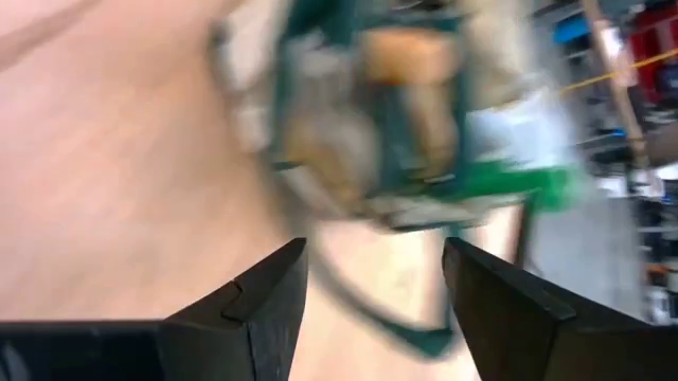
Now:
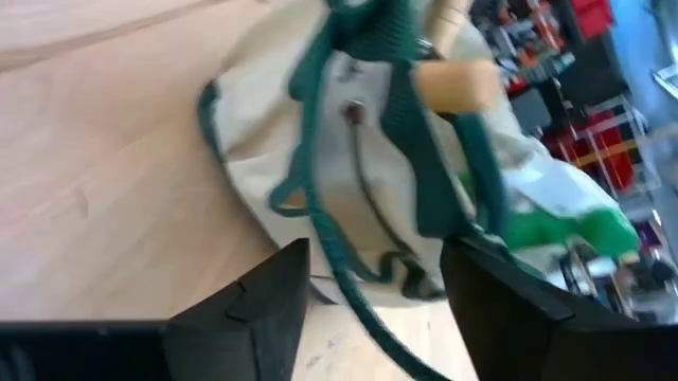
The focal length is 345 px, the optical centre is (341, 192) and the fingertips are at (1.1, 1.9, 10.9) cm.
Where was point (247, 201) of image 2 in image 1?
[254, 149]
